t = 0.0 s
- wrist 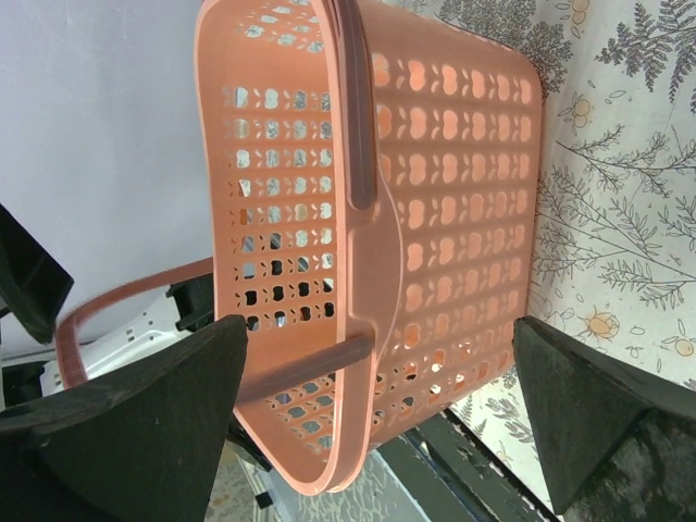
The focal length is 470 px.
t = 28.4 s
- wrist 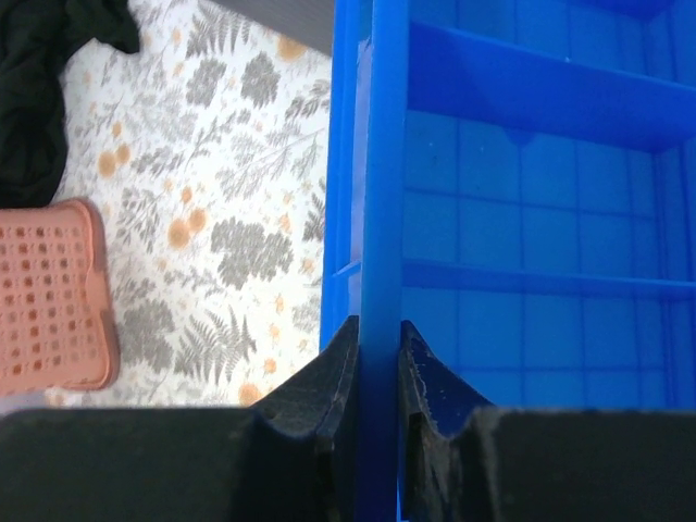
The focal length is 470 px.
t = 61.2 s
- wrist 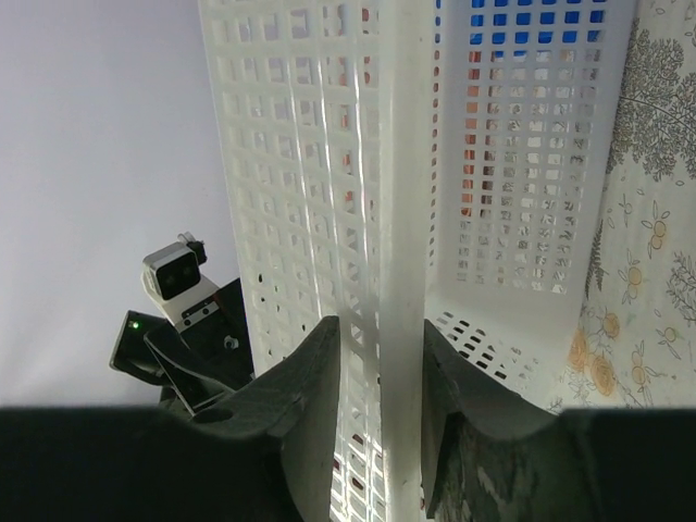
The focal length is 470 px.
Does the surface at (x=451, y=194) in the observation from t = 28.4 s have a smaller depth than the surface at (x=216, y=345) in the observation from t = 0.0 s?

Nope.

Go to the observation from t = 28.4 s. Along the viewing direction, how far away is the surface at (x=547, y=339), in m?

Approximately 0.212 meters.

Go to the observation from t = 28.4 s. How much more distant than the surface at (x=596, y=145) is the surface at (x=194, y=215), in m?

Approximately 0.396 meters.

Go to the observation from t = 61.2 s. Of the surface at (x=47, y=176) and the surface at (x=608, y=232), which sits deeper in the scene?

The surface at (x=47, y=176).

